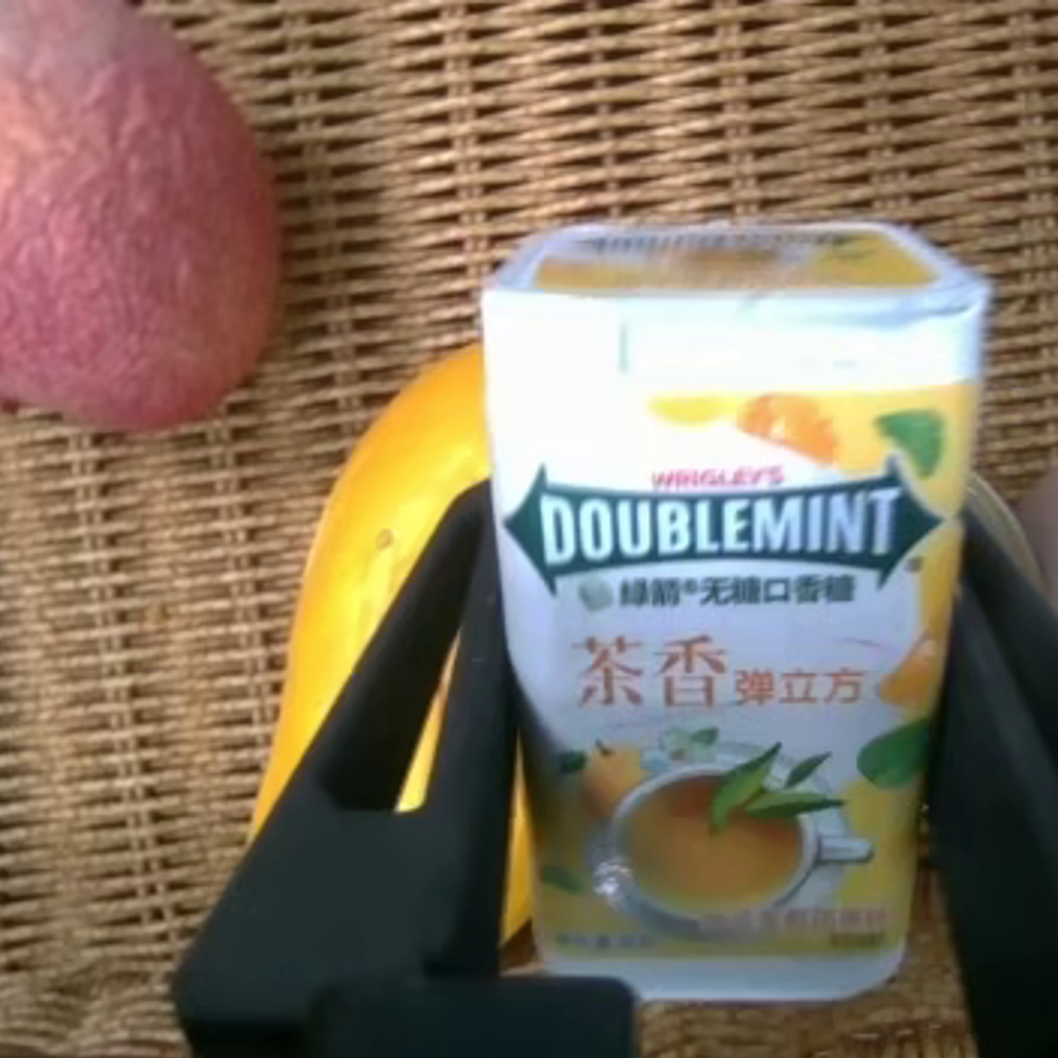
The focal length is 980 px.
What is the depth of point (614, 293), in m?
0.089
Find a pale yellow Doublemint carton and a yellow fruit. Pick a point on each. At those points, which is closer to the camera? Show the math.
Pale yellow Doublemint carton: pixel (737, 365), depth: about 8.9 cm
Yellow fruit: pixel (416, 464), depth: about 15.0 cm
Comparison: 8.9 < 15.0
Answer: pale yellow Doublemint carton
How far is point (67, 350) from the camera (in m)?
0.146
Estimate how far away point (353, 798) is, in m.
0.093
